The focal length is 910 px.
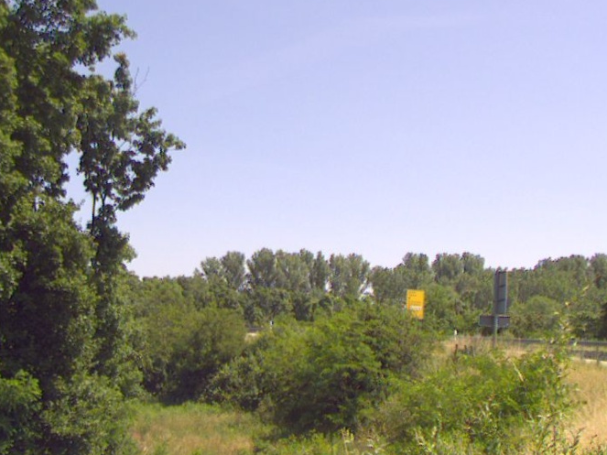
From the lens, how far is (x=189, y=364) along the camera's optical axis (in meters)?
61.5

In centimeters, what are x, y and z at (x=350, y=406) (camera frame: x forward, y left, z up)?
(4490, -227, -843)

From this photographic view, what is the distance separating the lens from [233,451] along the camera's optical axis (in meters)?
43.0

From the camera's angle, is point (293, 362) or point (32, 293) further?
point (293, 362)

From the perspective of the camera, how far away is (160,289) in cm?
6905

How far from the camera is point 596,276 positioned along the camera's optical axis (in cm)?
516

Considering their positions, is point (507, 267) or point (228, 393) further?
point (228, 393)

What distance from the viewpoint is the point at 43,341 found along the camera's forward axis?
24586 mm

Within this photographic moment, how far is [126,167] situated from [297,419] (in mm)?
17982

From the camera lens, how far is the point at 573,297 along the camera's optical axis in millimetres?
5173

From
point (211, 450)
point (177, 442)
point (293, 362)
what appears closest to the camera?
point (211, 450)

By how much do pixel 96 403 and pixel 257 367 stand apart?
30207 mm

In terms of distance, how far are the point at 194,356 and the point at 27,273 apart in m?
38.4

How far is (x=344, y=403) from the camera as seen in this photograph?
151 feet

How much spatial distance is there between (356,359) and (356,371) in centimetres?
56

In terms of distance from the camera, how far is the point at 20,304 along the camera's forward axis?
25.0 metres

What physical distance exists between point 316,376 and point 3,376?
2376cm

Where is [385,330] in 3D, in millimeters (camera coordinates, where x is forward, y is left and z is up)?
(46728, -4060, -5044)

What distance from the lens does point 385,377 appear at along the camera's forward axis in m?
44.1

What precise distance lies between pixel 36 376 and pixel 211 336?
36.4 metres

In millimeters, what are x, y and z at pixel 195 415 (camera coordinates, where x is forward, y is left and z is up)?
(55693, 6699, -11195)

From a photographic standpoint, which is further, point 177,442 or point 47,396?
point 177,442

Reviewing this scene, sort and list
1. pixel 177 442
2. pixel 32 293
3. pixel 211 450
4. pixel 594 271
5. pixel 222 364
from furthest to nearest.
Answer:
pixel 222 364
pixel 177 442
pixel 211 450
pixel 32 293
pixel 594 271
